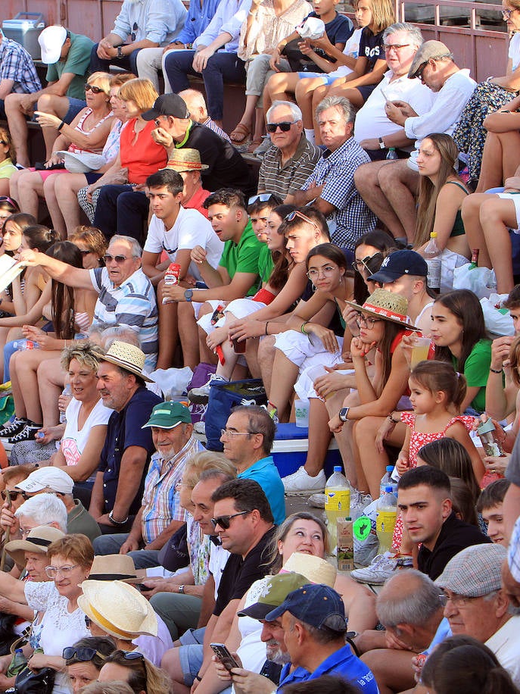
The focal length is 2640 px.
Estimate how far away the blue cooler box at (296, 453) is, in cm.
1404.7
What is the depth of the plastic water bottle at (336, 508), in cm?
1227.3
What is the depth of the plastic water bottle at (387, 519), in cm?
1107.8
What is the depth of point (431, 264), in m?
14.703
